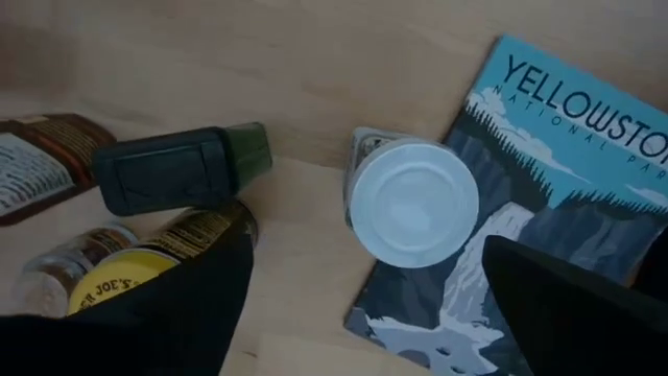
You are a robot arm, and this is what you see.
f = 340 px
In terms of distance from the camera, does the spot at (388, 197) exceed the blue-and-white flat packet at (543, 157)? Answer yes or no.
No
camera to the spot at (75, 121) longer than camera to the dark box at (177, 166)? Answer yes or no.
Yes
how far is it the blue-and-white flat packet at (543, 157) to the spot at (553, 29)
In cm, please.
8.0 centimeters
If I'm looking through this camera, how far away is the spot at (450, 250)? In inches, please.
4.8 inches
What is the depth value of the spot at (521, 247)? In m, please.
0.093 meters
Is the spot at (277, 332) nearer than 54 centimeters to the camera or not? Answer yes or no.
Yes
